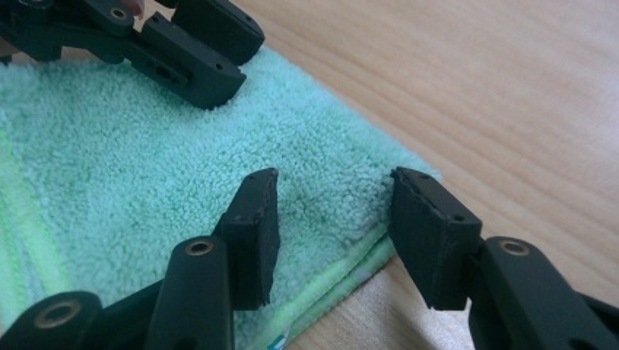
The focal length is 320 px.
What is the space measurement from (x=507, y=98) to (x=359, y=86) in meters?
0.069

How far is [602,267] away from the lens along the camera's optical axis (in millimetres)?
102

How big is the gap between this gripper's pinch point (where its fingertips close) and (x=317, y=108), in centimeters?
3.6

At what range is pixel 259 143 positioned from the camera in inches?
4.31

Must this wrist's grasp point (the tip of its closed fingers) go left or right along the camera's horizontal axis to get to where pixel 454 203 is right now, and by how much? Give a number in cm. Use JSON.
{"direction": "right", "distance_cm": 2.5}

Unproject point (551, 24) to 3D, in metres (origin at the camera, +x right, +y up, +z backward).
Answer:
(0.134, 0.084, -0.174)

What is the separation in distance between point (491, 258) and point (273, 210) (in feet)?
0.168

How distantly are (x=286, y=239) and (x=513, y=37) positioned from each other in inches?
6.65

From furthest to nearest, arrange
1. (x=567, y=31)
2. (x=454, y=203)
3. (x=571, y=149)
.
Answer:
(x=567, y=31) > (x=571, y=149) > (x=454, y=203)

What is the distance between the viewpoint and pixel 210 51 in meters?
0.124

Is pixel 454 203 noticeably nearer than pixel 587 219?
Yes

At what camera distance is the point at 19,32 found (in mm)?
108

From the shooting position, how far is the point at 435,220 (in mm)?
71

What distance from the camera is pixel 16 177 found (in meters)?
0.105

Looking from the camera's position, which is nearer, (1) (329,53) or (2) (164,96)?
(2) (164,96)

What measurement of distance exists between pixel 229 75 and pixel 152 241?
6.8 centimetres

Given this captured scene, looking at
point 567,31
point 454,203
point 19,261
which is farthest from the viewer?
point 567,31

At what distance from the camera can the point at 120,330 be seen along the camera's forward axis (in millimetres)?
57

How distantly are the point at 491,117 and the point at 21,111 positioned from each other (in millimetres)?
192

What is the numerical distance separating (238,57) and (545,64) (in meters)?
0.151

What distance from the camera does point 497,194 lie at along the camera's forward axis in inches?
4.74

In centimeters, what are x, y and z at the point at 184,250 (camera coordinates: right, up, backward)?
(-2.5, -1.5, -6.5)

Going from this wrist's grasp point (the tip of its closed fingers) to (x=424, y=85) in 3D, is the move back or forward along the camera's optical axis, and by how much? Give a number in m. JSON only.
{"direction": "forward", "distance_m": 0.044}

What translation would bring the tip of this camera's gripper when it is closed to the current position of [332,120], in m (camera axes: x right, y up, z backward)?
(0.000, 0.028, -0.003)

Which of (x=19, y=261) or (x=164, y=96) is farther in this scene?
(x=164, y=96)

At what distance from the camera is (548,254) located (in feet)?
0.349

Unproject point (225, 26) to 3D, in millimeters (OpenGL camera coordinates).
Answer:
(-38, 69, -146)
